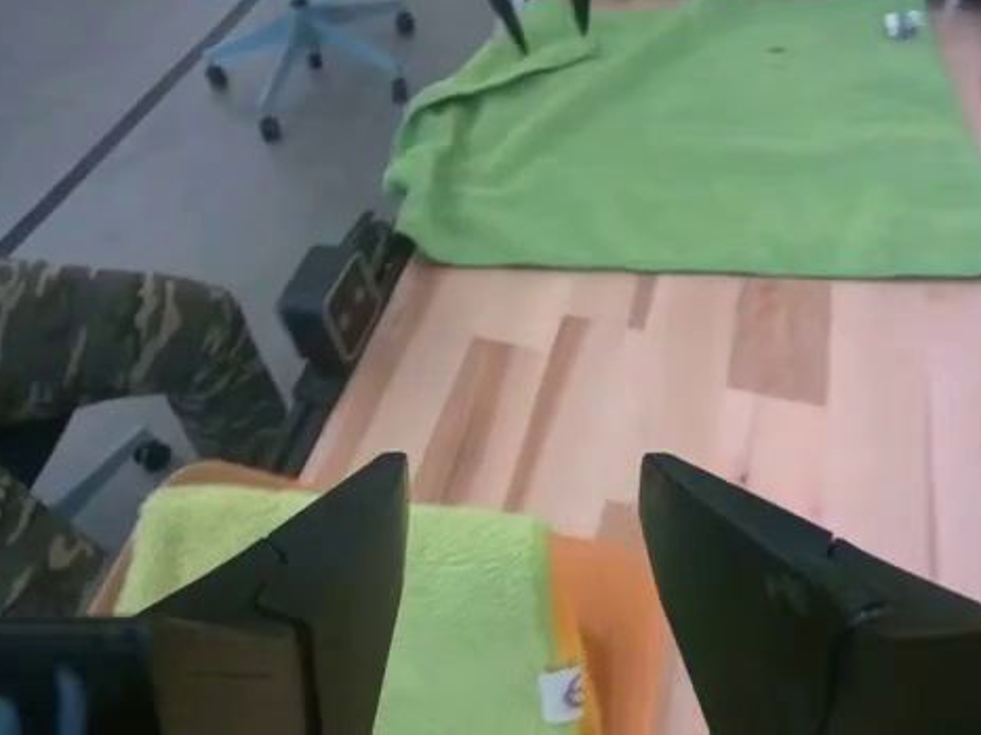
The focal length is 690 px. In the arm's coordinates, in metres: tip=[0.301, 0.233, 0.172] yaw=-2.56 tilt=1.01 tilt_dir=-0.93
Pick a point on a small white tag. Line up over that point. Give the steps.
Small white tag: at (563, 683)
Where the gripper would land: (532, 666)
Error right in the image: about 0.009 m
Error up in the image: about -0.004 m
Image right, in the arm's axes = (cos(yaw), sin(yaw)) = (cos(-2.56), sin(-2.56)) = (-0.836, -0.549)
Image up, in the arm's axes = (-sin(yaw), cos(yaw)) = (0.549, -0.836)
Move = error right * image right + error up * image up = 0.009 * (-0.836, -0.549) + (-0.004) * (0.549, -0.836) = (-0.010, -0.002) m
New position = tip + move = (0.301, 0.233) + (-0.010, -0.002) = (0.291, 0.231) m
Length of the move = sqrt((-0.010)^2 + (-0.002)^2) = 0.010 m
Lined up before the move (within 0.02 m)? 0.010 < 0.02, so yes
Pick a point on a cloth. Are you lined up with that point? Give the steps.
Cloth: at (731, 135)
Where the gripper would land: (532, 666)
Error right in the image: about 0.151 m
Error up in the image: about 0.333 m
Image right, in the arm's axes = (cos(yaw), sin(yaw)) = (cos(-2.56), sin(-2.56)) = (-0.836, -0.549)
Image up, in the arm's axes = (-sin(yaw), cos(yaw)) = (0.549, -0.836)
Move = error right * image right + error up * image up = 0.151 * (-0.836, -0.549) + 0.333 * (0.549, -0.836) = (0.057, -0.361) m
New position = tip + move = (0.301, 0.233) + (0.057, -0.361) = (0.358, -0.128) m
Length of the move = sqrt(0.057^2 + (-0.361)^2) = 0.365 m
Lined up (within 0.02 m)? 0.365 >= 0.02, so no
